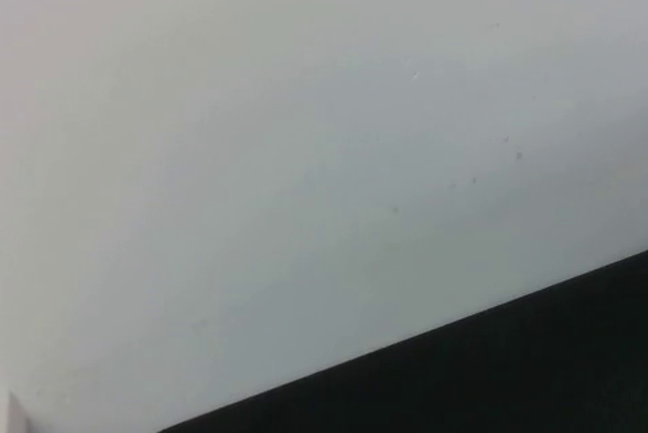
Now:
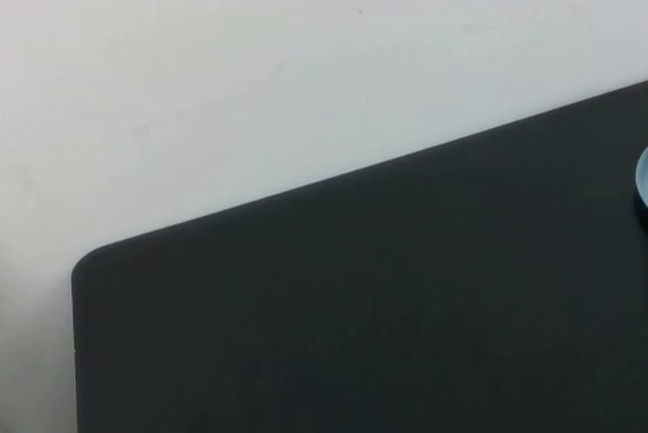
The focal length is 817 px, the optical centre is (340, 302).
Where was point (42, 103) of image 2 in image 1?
[110, 313]
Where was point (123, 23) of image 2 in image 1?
[181, 241]
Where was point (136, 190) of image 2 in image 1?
[194, 378]
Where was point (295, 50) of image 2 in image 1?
[336, 247]
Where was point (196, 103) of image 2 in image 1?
[247, 299]
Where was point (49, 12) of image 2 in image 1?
[116, 239]
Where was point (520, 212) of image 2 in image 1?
[557, 386]
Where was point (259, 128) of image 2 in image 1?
[305, 315]
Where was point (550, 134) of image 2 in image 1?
[579, 301]
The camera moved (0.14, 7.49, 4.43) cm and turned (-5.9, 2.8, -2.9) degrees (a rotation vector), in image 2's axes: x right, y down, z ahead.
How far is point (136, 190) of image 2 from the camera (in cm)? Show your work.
In image 1: (194, 378)
Lens distortion: small
Corrected for the turn = (194, 378) rotated by (5.9, -2.8, 2.9) degrees = (151, 285)
Shift in y = 285 - 190 = 95 px
Pixels from centre = 285 - 302 = -17 px
Depth = (focal length * move down - pixels from centre * move ahead) / shift = (817 * 7.49 - (-17) * 4.43) / 95 = (6119.33 - (-75.31)) / 95 = 6194.64 / 95 = 65.2 cm
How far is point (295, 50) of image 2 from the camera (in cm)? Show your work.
In image 1: (336, 247)
Lens distortion: small
Corrected for the turn = (336, 247) rotated by (5.9, -2.8, 2.9) degrees = (301, 160)
Shift in y = 160 - 50 = 110 px
Pixels from centre = 160 - 302 = -142 px
Depth = (focal length * move down - pixels from centre * move ahead) / shift = (817 * 7.49 - (-142) * 4.43) / 110 = (6119.33 - (-629.06)) / 110 = 6748.39 / 110 = 61.3 cm
